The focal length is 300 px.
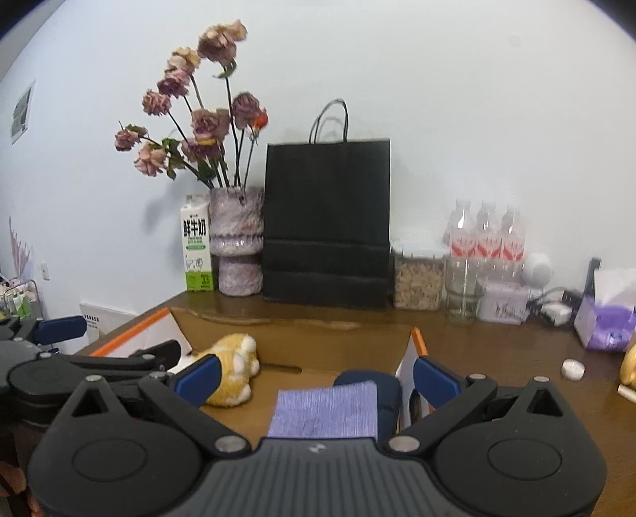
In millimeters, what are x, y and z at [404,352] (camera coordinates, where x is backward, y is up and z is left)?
(-334, -77, -102)

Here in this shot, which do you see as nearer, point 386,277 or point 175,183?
point 386,277

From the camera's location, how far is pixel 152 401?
0.07 m

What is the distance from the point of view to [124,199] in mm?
796

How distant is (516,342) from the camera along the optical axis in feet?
1.36

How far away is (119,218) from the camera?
2.696 feet

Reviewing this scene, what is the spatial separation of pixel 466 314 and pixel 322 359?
1.031ft

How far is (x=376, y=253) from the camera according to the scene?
543 millimetres

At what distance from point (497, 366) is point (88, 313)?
1.41 meters

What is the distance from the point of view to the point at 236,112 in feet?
1.52

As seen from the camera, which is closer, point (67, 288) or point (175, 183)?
point (175, 183)

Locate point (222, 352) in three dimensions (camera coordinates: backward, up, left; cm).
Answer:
(-29.2, -6.8, 10.0)

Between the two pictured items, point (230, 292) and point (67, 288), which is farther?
point (67, 288)

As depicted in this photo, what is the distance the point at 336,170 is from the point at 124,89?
85.7 centimetres

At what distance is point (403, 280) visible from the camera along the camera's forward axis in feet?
1.82

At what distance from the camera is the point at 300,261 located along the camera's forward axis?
0.59m

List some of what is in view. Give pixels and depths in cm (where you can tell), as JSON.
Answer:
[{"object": "plush", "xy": [235, 370], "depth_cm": 28.2}, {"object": "tissue box", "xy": [604, 318]}, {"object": "small white cap", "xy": [572, 368]}]

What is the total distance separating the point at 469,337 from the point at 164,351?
1.484ft
